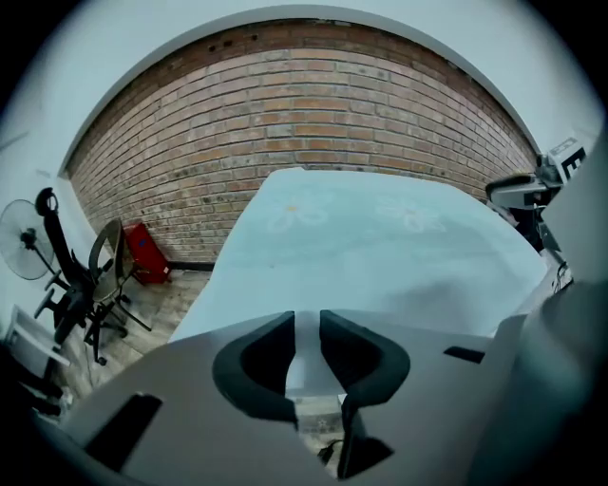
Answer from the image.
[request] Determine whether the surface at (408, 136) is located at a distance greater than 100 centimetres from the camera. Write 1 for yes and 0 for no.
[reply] 0
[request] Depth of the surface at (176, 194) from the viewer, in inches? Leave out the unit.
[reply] 26.3
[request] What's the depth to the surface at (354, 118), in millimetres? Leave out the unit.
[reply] 491
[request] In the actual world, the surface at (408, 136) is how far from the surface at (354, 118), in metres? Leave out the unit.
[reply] 0.290
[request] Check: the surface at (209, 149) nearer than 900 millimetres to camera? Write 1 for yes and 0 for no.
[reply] 1
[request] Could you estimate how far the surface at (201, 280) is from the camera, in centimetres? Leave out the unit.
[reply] 98.2
